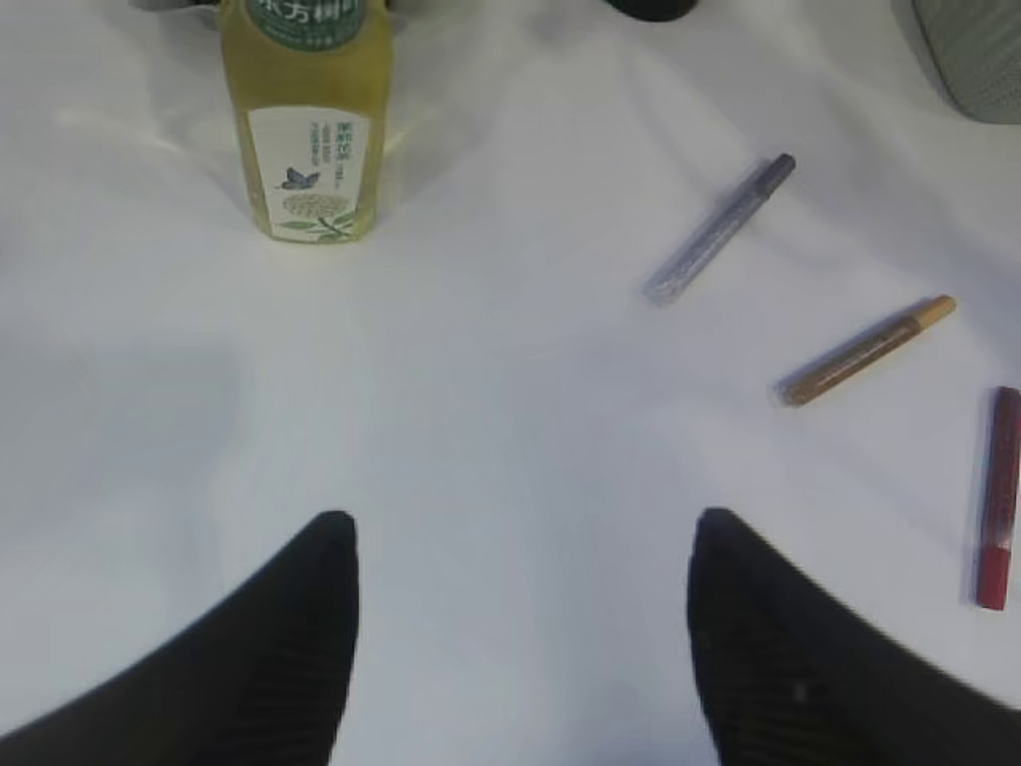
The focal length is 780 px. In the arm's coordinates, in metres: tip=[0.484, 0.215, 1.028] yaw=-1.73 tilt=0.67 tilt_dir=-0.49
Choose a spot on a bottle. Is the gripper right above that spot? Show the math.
Bottle: at (308, 118)
Where the gripper would land: (380, 565)
Offset right in the picture ≈ -0.043 m
Offset up in the picture ≈ 0.157 m
Picture right, in the arm's axes = (cos(yaw), sin(yaw)) = (cos(-1.73), sin(-1.73)) = (-0.159, -0.987)
Picture up, in the arm's axes = (-sin(yaw), cos(yaw)) = (0.987, -0.159)
Move = offset right · picture right + offset up · picture up = -0.043 · (-0.159, -0.987) + 0.157 · (0.987, -0.159) = (0.162, 0.017) m
New position = tip + move = (0.484, 0.215) + (0.162, 0.017) = (0.646, 0.232) m
Length of the move = √(0.162² + 0.017²) = 0.163 m
Lined up (within 0.02 m)? 0.163 ≥ 0.02, so no
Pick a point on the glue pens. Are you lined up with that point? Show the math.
Glue pens: at (867, 350)
Where the gripper would land: (380, 565)
Offset right in the picture ≈ 0.266 m
Offset up in the picture ≈ 0.120 m
Picture right, in the arm's axes = (cos(yaw), sin(yaw)) = (cos(-1.73), sin(-1.73)) = (-0.159, -0.987)
Picture up, in the arm's axes = (-sin(yaw), cos(yaw)) = (0.987, -0.159)
Move = offset right · picture right + offset up · picture up = 0.266 · (-0.159, -0.987) + 0.120 · (0.987, -0.159) = (0.076, -0.282) m
New position = tip + move = (0.484, 0.215) + (0.076, -0.282) = (0.560, -0.067) m
Length of the move = √(0.076² + (-0.282)²) = 0.292 m
Lined up (within 0.02 m)? 0.292 ≥ 0.02, so no
